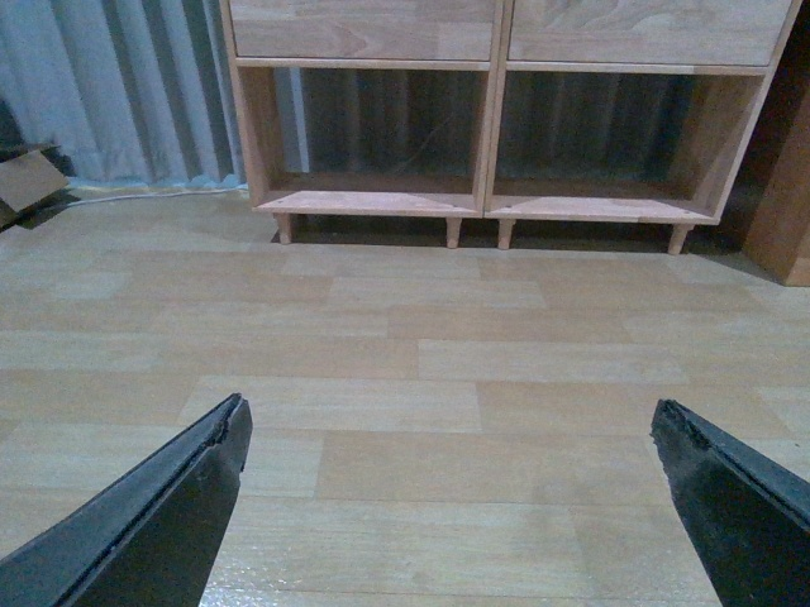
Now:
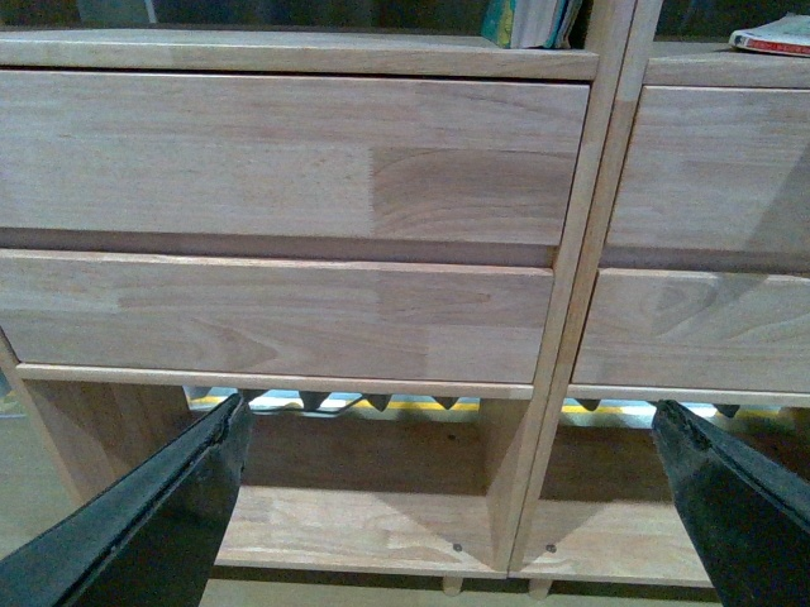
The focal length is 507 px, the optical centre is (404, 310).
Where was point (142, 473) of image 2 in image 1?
on the gripper
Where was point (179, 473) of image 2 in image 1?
on the gripper
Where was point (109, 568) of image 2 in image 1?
on the gripper
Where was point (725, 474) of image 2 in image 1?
on the gripper
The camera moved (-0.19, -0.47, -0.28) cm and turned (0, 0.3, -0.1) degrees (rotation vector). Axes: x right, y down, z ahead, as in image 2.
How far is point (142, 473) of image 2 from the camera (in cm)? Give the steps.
In image 1: it moves with the camera, so can't triangulate
Depth ≈ 7.5 cm
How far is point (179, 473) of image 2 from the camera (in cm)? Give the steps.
In image 1: it moves with the camera, so can't triangulate
Depth ≈ 7.5 cm
